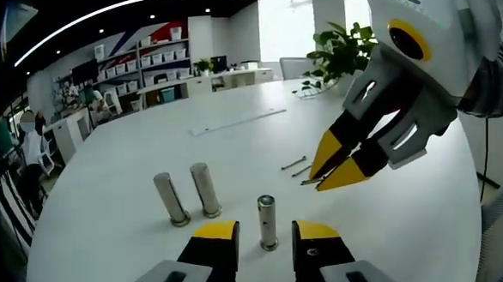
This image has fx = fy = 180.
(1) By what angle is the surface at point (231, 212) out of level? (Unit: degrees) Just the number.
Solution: 0
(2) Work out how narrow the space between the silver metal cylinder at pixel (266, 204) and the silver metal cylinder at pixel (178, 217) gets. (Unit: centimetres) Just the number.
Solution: 8.8
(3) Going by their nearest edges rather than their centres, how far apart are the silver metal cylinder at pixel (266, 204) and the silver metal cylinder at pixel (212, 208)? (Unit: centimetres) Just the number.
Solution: 6.4
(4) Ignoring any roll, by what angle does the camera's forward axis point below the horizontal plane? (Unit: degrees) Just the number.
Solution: 25
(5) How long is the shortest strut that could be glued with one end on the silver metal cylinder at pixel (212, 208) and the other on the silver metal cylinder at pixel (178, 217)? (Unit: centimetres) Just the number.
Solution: 1.6
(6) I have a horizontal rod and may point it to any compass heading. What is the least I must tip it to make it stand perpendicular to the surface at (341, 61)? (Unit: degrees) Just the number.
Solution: 8
